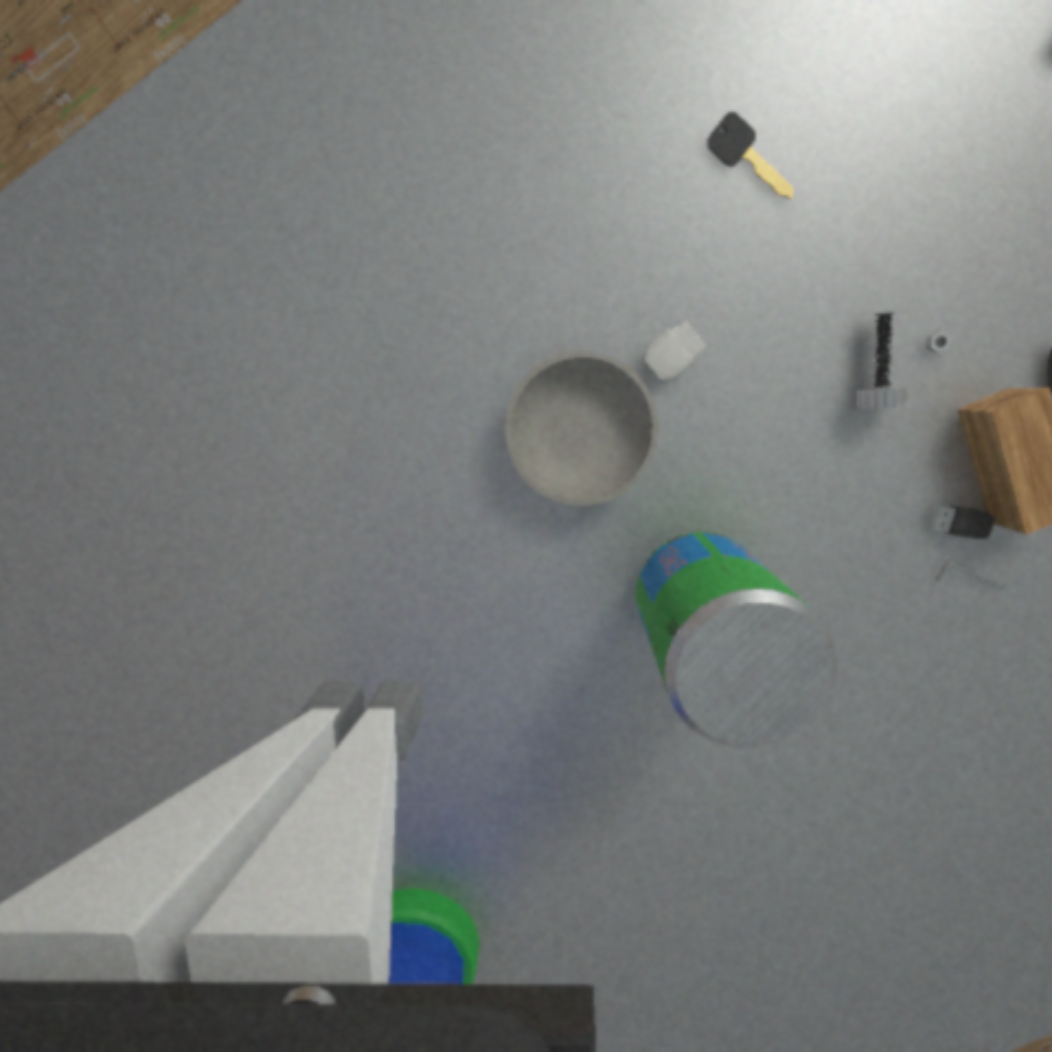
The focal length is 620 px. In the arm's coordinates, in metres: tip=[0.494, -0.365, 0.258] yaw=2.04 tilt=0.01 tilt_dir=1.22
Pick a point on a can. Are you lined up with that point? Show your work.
Can: pixel (733, 641)
Going straight down, the gripper lands at: (487, 500)
Error right in the image ≈ 0.114 m
Error up in the image ≈ -0.039 m
Image right, in the arm's axes = (cos(yaw), sin(yaw)) = (cos(2.04), sin(2.04)) = (-0.452, 0.892)
Image up, in the arm's axes = (-sin(yaw), cos(yaw)) = (-0.892, -0.452)
Move = error right × image right + error up × image up = 0.114 × (-0.452, 0.892) + (-0.039) × (-0.892, -0.452) = (-0.017, 0.119) m
Target = tip + move = (0.494, -0.365) + (-0.017, 0.119) = (0.477, -0.246) m
Distance to move = √((-0.017)² + 0.119²) = 0.120 m
Lined up (within 0.02 m)? 0.120 ≥ 0.02, so no
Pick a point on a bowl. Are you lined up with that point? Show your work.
Bowl: pixel (581, 428)
Going straight down, the gripper lands at: (487, 500)
Error right in the image ≈ 0.053 m
Error up in the image ≈ 0.041 m
Image right, in the arm's axes = (cos(yaw), sin(yaw)) = (cos(2.04), sin(2.04)) = (-0.452, 0.892)
Image up, in the arm's axes = (-sin(yaw), cos(yaw)) = (-0.892, -0.452)
Move = error right × image right + error up × image up = 0.053 × (-0.452, 0.892) + 0.041 × (-0.892, -0.452) = (-0.061, 0.029) m
Target = tip + move = (0.494, -0.365) + (-0.061, 0.029) = (0.433, -0.336) m
Distance to move = √((-0.061)² + 0.029²) = 0.068 m
Lined up (within 0.02 m)? 0.068 ≥ 0.02, so no
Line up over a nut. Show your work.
Nut: pixel (943, 342)
Going straight down, the gripper lands at: (487, 500)
Error right in the image ≈ 0.249 m
Error up in the image ≈ 0.089 m
Image right, in the arm's axes = (cos(yaw), sin(yaw)) = (cos(2.04), sin(2.04)) = (-0.452, 0.892)
Image up, in the arm's axes = (-sin(yaw), cos(yaw)) = (-0.892, -0.452)
Move = error right × image right + error up × image up = 0.249 × (-0.452, 0.892) + 0.089 × (-0.892, -0.452) = (-0.192, 0.182) m
Target = tip + move = (0.494, -0.365) + (-0.192, 0.182) = (0.302, -0.183) m
Distance to move = √((-0.192)² + 0.182²) = 0.265 m
Already lined up (within 0.02 m)? 0.265 ≥ 0.02, so no
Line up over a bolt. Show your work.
Bolt: pixel (882, 364)
Going straight down, the gripper lands at: (487, 500)
Error right in the image ≈ 0.210 m
Error up in the image ≈ 0.076 m
Image right, in the arm's axes = (cos(yaw), sin(yaw)) = (cos(2.04), sin(2.04)) = (-0.452, 0.892)
Image up, in the arm's axes = (-sin(yaw), cos(yaw)) = (-0.892, -0.452)
Move = error right × image right + error up × image up = 0.210 × (-0.452, 0.892) + 0.076 × (-0.892, -0.452) = (-0.163, 0.153) m
Target = tip + move = (0.494, -0.365) + (-0.163, 0.153) = (0.331, -0.212) m
Distance to move = √((-0.163)² + 0.153²) = 0.224 m
Already lined up (within 0.02 m)? 0.224 ≥ 0.02, so no
